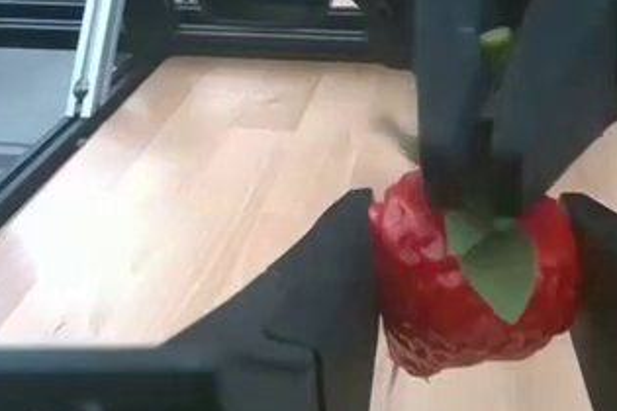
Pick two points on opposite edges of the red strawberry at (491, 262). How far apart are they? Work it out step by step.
True span ≈ 2.7 cm
Edges: (380, 280), (576, 250)
Span in the image = √((576 - 380)² + (280 - 250)²) = 198 px
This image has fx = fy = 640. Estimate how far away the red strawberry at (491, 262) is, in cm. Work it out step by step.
Distance from the camera = focal length · true span / span in the image = 640 · 2.7 / 198 = 8.7 cm
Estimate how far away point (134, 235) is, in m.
0.35
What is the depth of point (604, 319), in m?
0.08
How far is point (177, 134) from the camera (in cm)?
44.7
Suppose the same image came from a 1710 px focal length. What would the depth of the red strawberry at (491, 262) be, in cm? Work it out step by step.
Distance from the camera = focal length · true span / span in the image = 1710 · 2.7 / 198 = 23.3 cm
